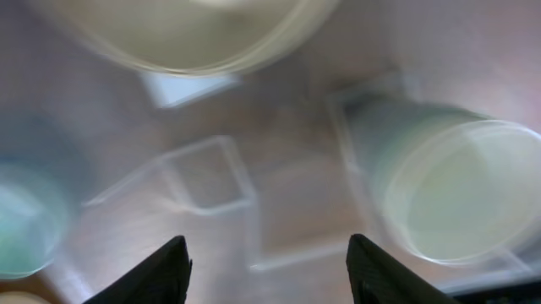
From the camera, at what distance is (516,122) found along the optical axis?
245 mm

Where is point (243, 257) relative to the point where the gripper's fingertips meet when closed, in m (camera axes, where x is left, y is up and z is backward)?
(0.031, -0.088, -0.221)

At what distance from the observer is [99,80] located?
24.7 cm

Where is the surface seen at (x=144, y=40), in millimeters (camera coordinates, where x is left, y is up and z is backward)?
(96, 86, -207)

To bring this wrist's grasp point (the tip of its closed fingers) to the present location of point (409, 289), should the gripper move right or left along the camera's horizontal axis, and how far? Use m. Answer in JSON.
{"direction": "right", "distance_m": 0.031}

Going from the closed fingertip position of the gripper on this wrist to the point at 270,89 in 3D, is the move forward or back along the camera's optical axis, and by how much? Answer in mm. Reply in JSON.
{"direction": "forward", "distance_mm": 148}

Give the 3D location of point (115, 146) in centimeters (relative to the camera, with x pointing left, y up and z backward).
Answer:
(15.4, 0.6, -27.1)

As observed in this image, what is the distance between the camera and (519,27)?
0.22 meters

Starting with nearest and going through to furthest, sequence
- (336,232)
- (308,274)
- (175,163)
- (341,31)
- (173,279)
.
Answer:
(173,279) < (341,31) < (175,163) < (336,232) < (308,274)

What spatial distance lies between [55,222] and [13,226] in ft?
0.17

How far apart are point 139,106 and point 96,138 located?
59mm

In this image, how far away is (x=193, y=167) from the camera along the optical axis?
275 millimetres

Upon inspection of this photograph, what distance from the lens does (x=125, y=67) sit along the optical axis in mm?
241

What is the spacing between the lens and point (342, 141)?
0.849 ft

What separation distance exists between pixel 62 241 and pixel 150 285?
1.113 ft

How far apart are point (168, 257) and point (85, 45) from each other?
24.0 centimetres

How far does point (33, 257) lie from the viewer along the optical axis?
32.9 centimetres

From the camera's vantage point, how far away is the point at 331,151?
263 mm

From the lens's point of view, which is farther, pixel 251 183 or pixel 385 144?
pixel 251 183

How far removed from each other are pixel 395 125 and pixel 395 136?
1.1 cm

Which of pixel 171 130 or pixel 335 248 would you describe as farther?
pixel 335 248

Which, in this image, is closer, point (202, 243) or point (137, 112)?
point (137, 112)

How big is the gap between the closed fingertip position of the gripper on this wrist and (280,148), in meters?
0.17

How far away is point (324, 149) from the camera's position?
26.2 centimetres

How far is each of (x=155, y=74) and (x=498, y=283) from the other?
0.43 meters

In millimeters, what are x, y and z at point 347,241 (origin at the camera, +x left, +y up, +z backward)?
(-84, -98, -302)

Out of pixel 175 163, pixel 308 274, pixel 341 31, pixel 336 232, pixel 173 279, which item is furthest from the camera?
pixel 308 274
